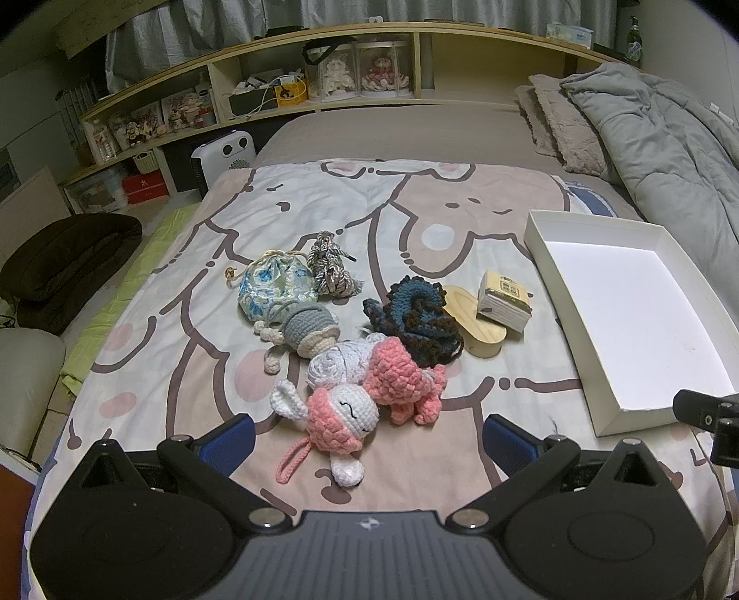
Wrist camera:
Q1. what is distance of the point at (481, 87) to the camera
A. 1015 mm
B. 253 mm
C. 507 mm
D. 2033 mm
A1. A. 1015 mm

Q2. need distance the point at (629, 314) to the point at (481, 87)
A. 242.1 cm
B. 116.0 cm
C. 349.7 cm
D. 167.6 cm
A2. B. 116.0 cm

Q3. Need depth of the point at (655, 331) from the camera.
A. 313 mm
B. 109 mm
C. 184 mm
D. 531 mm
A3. A. 313 mm

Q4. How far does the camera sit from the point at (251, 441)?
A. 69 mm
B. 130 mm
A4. B. 130 mm

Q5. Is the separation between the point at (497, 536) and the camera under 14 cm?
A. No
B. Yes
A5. B. Yes

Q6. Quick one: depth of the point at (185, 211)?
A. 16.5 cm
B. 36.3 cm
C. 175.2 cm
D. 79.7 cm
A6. D. 79.7 cm

